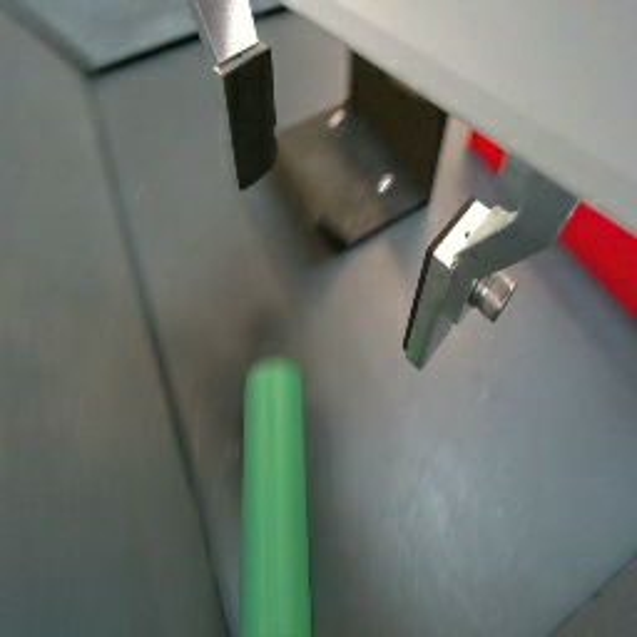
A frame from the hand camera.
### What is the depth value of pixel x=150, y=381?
23 centimeters

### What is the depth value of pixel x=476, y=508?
21 centimeters

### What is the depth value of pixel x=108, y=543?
16 centimeters

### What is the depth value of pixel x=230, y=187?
33 centimeters

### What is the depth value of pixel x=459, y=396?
24 centimeters

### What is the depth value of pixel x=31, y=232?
23 centimeters

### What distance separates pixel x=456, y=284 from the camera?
11 centimeters

